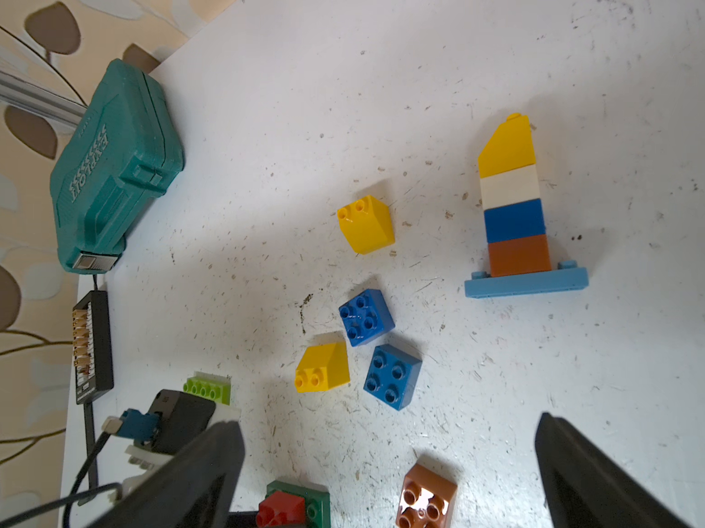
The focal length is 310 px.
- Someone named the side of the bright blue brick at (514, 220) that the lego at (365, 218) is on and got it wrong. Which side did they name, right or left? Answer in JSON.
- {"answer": "right"}
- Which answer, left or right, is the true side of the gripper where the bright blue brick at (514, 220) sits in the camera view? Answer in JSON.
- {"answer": "right"}
